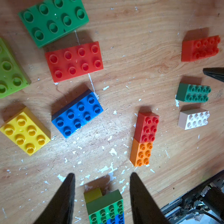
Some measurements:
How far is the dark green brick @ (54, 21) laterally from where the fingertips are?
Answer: 49 mm to the left
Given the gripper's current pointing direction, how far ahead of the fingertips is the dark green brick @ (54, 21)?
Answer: around 91 mm
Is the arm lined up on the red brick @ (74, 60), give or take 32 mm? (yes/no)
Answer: no
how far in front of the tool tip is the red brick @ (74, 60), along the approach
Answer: around 93 mm
